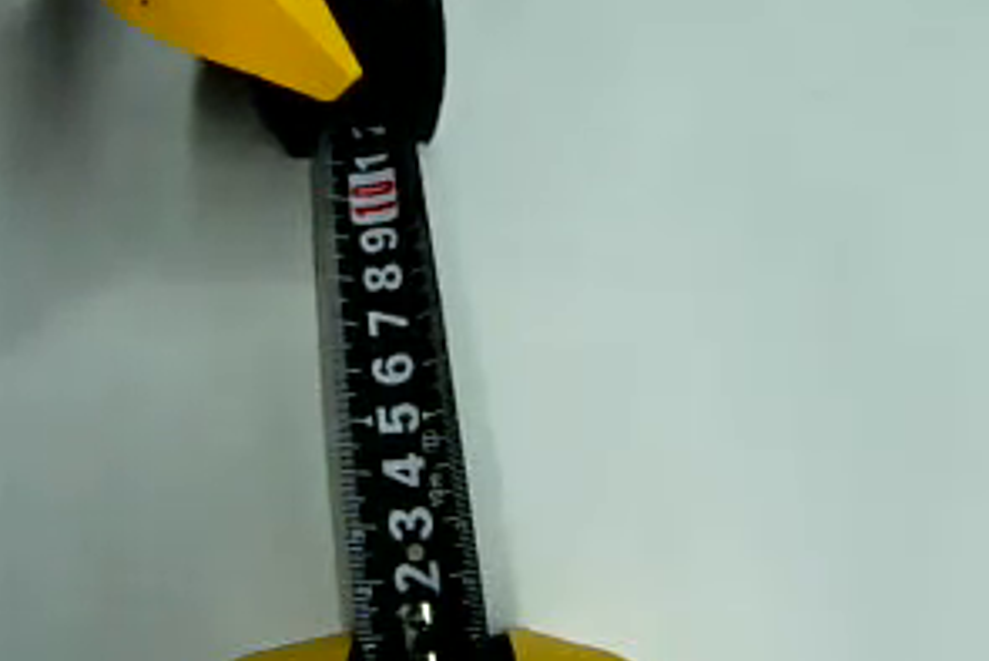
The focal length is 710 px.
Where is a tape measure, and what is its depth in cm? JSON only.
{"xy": [417, 619], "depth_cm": 10.9}
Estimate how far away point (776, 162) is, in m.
0.158
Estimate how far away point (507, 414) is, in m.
0.140
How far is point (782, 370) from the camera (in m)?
0.139
